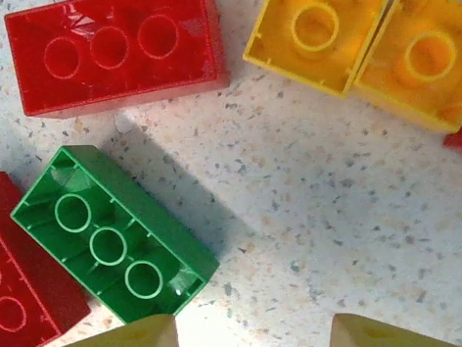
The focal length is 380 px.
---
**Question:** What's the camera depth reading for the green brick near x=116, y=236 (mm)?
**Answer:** 131mm

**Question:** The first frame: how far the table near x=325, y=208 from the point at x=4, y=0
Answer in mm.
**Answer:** 141mm

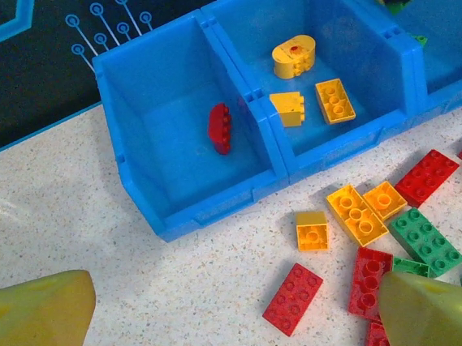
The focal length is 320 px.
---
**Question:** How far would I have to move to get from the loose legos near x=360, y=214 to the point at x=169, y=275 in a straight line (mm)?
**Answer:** 222mm

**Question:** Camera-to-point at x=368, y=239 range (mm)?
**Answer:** 321mm

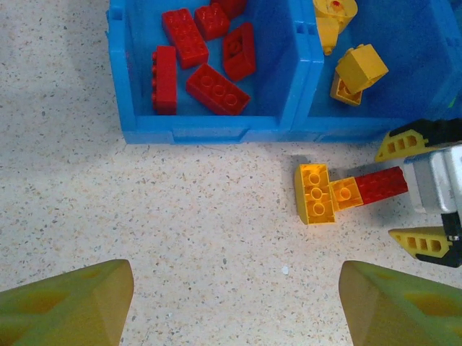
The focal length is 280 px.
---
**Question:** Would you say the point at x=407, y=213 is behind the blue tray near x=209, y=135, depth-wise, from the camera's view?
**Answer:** yes

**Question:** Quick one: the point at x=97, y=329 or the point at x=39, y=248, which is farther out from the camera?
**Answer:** the point at x=39, y=248

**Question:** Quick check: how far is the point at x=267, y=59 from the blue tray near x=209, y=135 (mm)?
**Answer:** 97mm

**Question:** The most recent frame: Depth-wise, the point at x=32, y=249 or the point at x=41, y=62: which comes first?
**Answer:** the point at x=32, y=249

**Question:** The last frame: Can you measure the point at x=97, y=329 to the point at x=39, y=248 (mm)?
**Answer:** 224mm

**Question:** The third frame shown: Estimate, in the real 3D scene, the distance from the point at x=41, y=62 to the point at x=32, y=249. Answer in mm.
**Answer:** 191mm

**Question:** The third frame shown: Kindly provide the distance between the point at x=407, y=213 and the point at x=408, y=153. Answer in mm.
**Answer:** 109mm

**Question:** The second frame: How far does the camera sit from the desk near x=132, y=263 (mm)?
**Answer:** 379mm

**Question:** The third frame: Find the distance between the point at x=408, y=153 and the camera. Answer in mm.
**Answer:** 261mm

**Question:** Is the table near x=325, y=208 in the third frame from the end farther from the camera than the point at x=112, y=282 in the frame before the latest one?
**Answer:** no

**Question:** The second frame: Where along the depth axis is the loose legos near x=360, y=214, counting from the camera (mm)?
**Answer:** 333mm

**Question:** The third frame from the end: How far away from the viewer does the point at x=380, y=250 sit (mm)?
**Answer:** 130mm

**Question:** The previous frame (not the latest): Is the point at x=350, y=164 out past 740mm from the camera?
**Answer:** no

